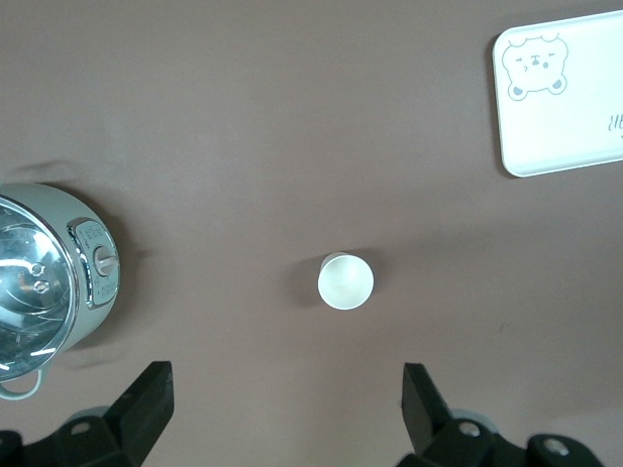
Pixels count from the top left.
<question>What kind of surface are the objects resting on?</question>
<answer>A plain greyish-brown flat surface</answer>
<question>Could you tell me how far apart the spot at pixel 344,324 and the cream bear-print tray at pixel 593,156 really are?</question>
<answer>~48cm</answer>
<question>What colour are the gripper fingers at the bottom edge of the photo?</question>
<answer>Black</answer>
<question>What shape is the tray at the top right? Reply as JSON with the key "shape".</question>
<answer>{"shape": "rectangle with rounded corners"}</answer>
